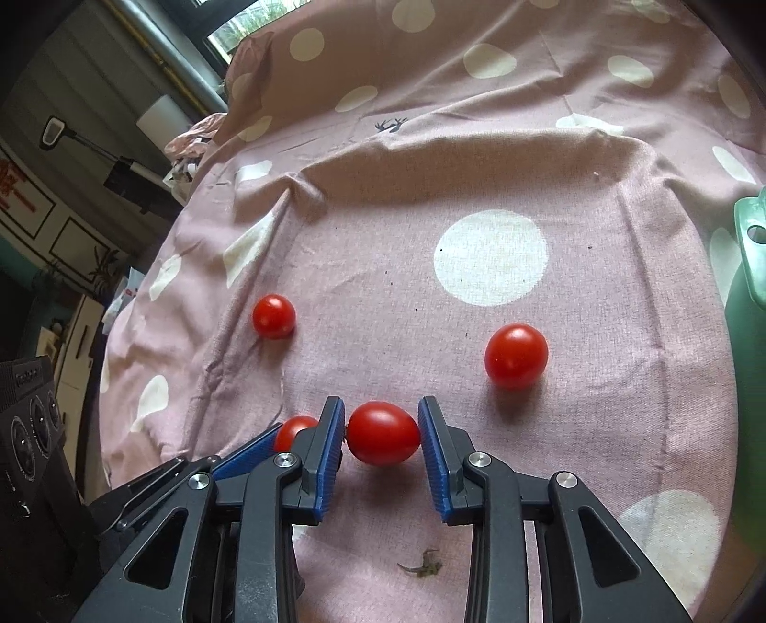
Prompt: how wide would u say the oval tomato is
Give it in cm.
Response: 3.1cm

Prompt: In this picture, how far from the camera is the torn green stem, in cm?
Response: 9.9cm

